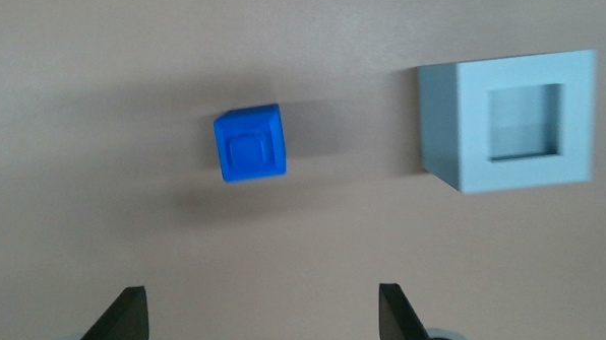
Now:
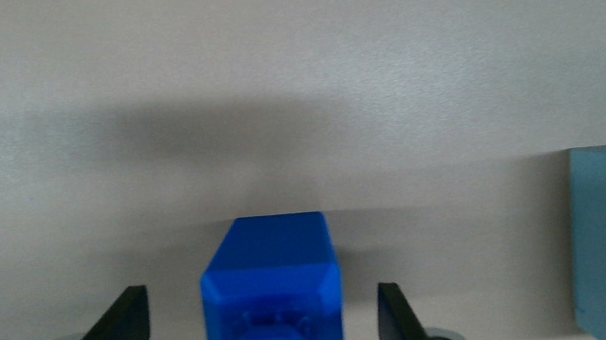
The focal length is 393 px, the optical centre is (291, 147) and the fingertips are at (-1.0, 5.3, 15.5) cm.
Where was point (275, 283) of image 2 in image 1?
[247, 121]
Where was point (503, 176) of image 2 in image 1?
[381, 82]
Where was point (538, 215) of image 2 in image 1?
[400, 105]
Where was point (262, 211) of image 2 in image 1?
[242, 104]
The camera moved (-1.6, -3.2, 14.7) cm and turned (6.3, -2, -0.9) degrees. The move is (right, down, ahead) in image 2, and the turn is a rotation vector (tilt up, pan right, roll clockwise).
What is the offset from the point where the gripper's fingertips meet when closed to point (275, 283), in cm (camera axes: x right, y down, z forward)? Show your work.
Same point in image 1: (247, 121)
Lens distortion: small
With the camera's turn undone = (247, 121) rotated by (-6.3, 2, 0.9) degrees = (261, 164)
Shift in y = 164 - 283 = -119 px
Pixels from centre = 164 - 147 = 17 px
Depth = (focal length * move down - pixels from centre * move ahead) / shift = (393 * (-3.2) - 17 * 14.7) / (-119) = (-1257.6 - 249.9) / (-119) = -1507.5 / (-119) = 12.7 cm
Right of the camera = (x - centre x) * depth / focal length = (275 - 291) * 12.7 / 393 = -0.5 cm
Down from the camera = (y - centre y) * depth / focal length = (283 - 147) * 12.7 / 393 = 4.4 cm
From the fingertips = (right, down, depth) - fingertips = (-0.5, 4.4, 12.7) - (-1.0, 5.3, 15.5) = (0.5, -0.9, -2.8) cm
If I closed now, would that point be between the fingertips? maybe
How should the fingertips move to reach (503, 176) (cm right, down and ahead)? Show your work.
Same point in image 1: (381, 82)
Lens distortion: small
With the camera's turn undone = (381, 82) rotated by (-6.3, 2, 0.9) degrees = (395, 127)
Shift in x = 395 - 503 = -108 px
Pixels from centre = 395 - 291 = 104 px
Depth = (focal length * move right - pixels from centre * move ahead) / shift = (393 * (-1.6) - 104 * 14.7) / (-108) = (-628.8 - 1528.8) / (-108) = -2157.6 / (-108) = 20.0 cm
Right of the camera = (x - centre x) * depth / focal length = (503 - 291) * 20.0 / 393 = 10.8 cm
Down from the camera = (y - centre y) * depth / focal length = (176 - 147) * 20.0 / 393 = 1.5 cm
From the fingertips = (right, down, depth) - fingertips = (10.8, 1.5, 20.0) - (-1.0, 5.3, 15.5) = (11.8, -3.8, 4.5) cm
If I closed now, would that point be between the fingertips? no
